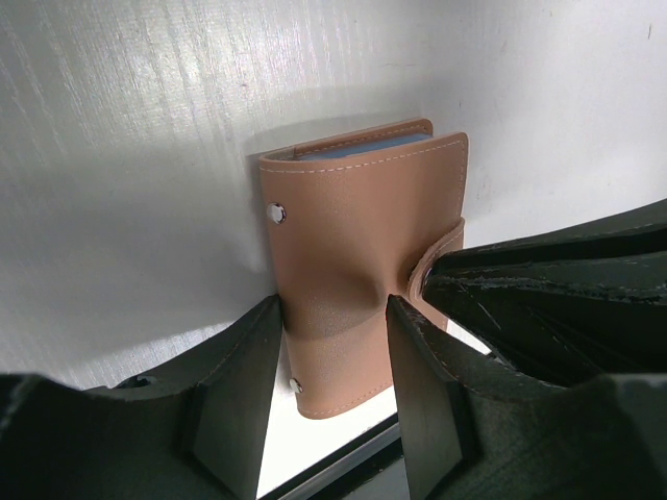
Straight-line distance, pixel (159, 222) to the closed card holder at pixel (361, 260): 2.5 inches.
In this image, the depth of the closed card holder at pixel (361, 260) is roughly 5.5 inches.
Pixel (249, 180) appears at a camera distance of 5.1 inches.
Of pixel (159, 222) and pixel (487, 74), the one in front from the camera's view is pixel (159, 222).
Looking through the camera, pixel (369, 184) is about 5.1 inches away.
